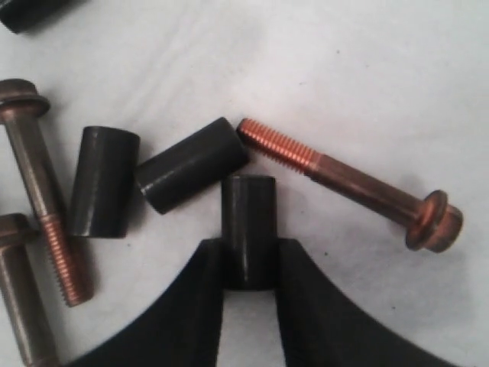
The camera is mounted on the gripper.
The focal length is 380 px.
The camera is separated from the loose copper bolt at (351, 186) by 110 mm.
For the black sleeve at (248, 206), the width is 16 mm.
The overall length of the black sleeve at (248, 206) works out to 32 mm.
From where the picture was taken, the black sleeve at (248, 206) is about 108 mm away.
